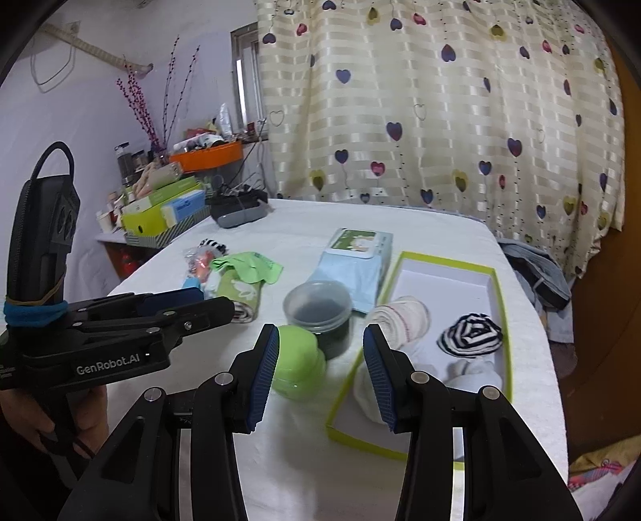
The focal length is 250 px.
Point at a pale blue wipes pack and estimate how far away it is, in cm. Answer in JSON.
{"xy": [361, 275], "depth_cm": 28.3}
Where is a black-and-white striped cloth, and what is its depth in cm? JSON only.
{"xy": [475, 335], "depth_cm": 21.6}
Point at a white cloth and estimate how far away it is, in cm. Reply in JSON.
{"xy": [297, 474], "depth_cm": 14.8}
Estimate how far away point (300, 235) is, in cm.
50.7
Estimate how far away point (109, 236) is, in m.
0.778
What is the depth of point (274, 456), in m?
0.163
